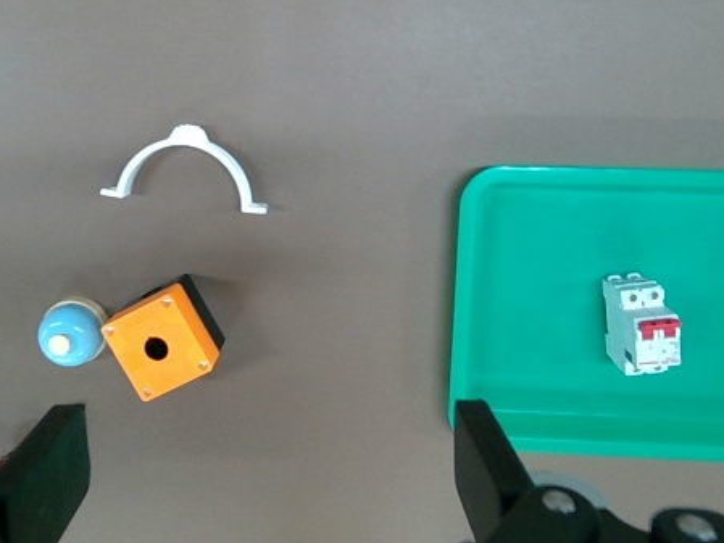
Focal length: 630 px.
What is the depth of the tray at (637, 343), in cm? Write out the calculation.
Real size ≈ 26.1 cm
Opposite edges: (635, 455), (642, 170)
Apparent size = √((642 − 635)² + (455 − 170)²) = 285 px
Depth = focal length × real size ÷ apparent size = 630 × 26.1 ÷ 285 = 57.7 cm
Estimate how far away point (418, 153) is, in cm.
56.0
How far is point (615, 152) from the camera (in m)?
0.55
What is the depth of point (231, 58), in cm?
55.8
